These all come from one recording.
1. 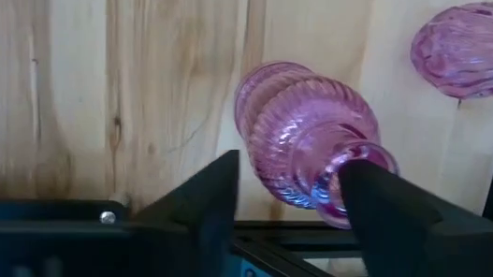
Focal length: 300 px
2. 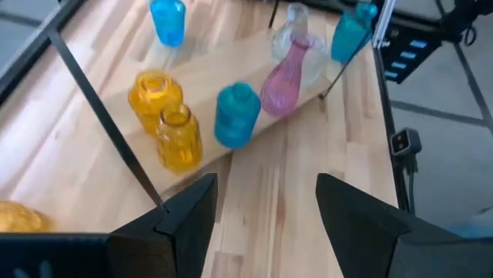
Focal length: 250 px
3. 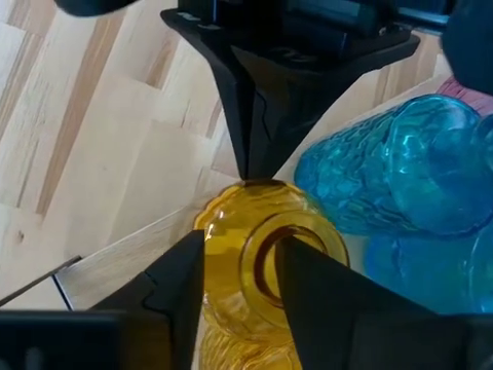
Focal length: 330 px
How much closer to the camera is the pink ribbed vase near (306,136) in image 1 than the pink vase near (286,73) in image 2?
285 millimetres

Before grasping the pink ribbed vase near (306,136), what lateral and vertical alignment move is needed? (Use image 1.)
4 millimetres to the right, 11 millimetres up

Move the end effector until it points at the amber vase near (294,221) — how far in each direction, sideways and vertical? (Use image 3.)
17 millimetres to the right, 7 millimetres up

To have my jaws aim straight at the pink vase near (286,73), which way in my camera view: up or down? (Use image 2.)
up

